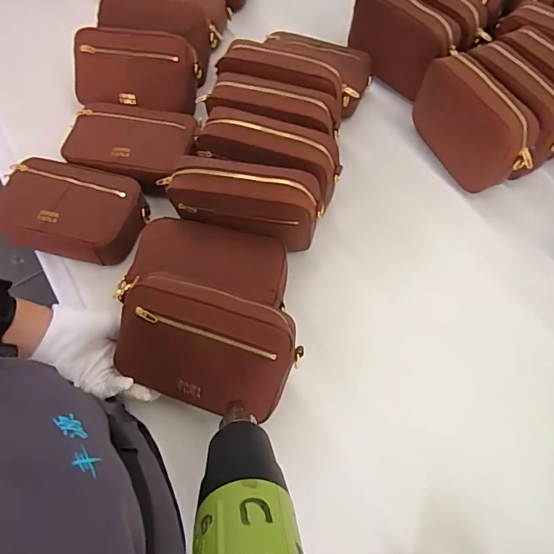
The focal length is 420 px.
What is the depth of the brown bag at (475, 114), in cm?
63.6
